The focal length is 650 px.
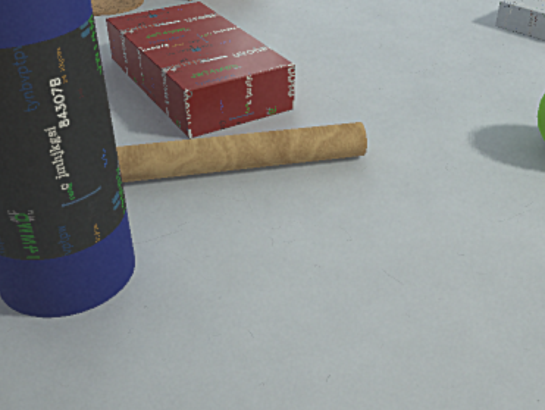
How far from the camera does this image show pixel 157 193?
44.6 centimetres

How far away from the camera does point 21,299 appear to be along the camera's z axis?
34.8 cm

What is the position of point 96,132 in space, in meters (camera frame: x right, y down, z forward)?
(-0.084, -0.034, 0.314)

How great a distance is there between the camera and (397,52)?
2.100ft

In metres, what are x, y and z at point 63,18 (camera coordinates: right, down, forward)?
(-0.087, -0.078, 0.276)

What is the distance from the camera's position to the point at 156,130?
1.696ft

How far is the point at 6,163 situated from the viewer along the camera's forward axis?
0.30 meters

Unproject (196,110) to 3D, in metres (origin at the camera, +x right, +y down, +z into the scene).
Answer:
(-0.058, -0.071, 0.494)

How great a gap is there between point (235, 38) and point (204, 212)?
20.1 centimetres

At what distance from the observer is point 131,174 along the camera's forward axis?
1.455 ft

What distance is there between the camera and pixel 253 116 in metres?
0.53

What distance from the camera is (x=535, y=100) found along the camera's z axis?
0.55m

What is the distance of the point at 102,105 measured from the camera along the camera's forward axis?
0.32 metres
